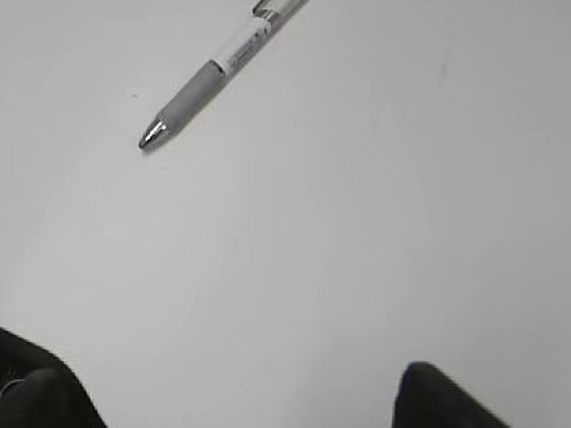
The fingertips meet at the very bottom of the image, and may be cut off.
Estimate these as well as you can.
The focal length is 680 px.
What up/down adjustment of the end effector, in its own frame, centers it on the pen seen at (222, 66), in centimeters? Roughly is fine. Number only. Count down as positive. -3
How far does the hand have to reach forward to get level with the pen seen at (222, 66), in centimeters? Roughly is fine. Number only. 24
